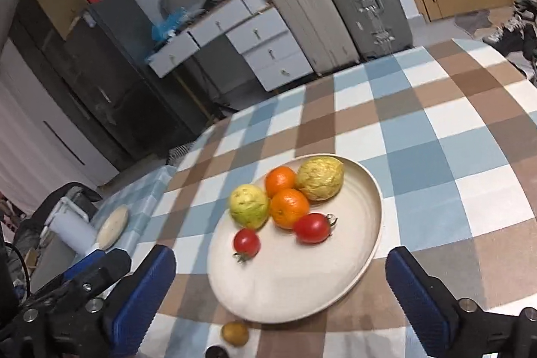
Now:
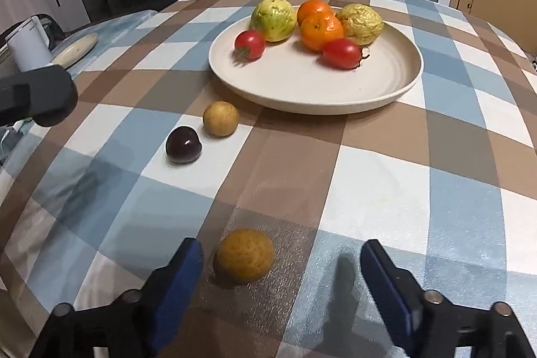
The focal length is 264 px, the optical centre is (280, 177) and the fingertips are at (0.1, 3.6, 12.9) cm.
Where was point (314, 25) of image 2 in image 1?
[278, 212]
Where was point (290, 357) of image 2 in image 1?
out of view
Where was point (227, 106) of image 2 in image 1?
[235, 327]
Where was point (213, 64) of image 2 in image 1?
[215, 282]
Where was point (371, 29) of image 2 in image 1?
[331, 184]
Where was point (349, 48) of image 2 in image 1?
[315, 224]
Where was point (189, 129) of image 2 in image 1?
[217, 348]
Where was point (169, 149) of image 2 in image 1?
out of view
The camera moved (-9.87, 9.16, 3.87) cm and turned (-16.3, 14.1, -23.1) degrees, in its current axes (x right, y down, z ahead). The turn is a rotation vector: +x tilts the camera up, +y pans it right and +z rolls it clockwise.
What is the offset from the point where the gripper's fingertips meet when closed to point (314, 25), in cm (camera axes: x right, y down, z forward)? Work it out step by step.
Same point in image 1: (278, 212)
Lens distortion: significant, but it mostly cancels in the depth
Corrected for the turn = (278, 212) rotated by (16.3, -14.1, 23.1) degrees = (214, 121)
Parallax in x = 214 - 314 = -100 px
Pixels from centre = 214 - 280 = -66 px
Depth = (focal length · move right - pixels from centre · move ahead) / parallax = (264 · (-9.87) - (-66) · 3.87) / (-100) = (-2605.68 - (-255.42)) / (-100) = -2350.26 / (-100) = 23.5 cm
Right of the camera ≈ 3.4 cm
Down from the camera ≈ -15.4 cm
From the fingertips = (right, down, depth) - fingertips = (3.4, -15.4, 23.5) - (0.1, 3.6, 12.9) = (3.3, -19.0, 10.6) cm
Would the fingertips close on that exact spot? no
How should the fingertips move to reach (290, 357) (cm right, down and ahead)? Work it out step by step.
Same point in image 1: out of view, so can't triangulate
Estimated depth ≈ 11.2 cm
Right of the camera ≈ 0.5 cm
Down from the camera ≈ 9.2 cm
From the fingertips = (right, down, depth) - fingertips = (0.5, 9.2, 11.2) - (0.1, 3.6, 12.9) = (0.4, 5.6, -1.7) cm
Would the fingertips close on that exact spot? no
